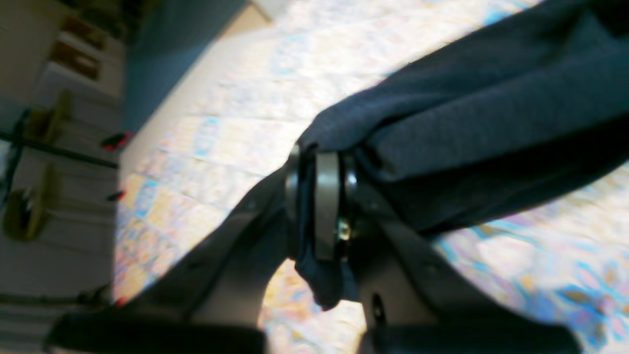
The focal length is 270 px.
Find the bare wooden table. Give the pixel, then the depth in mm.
I don't see a bare wooden table.
Where along the depth axis is the table near (255, 137), counting from the camera, in mm?
446 millimetres
